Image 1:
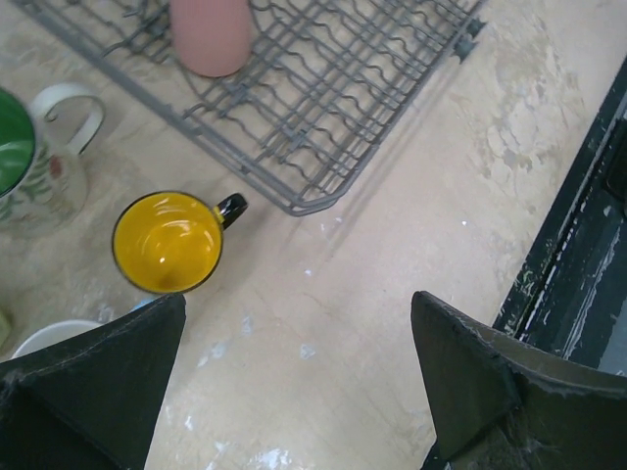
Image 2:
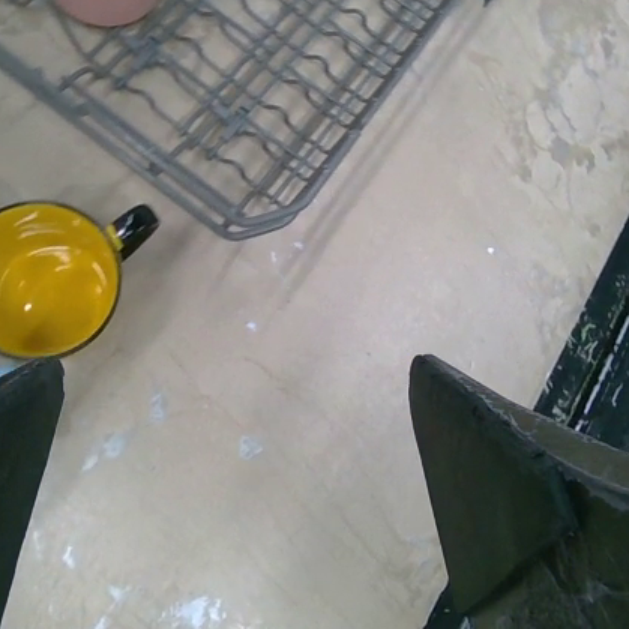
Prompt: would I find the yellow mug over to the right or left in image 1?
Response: left

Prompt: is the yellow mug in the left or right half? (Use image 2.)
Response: left

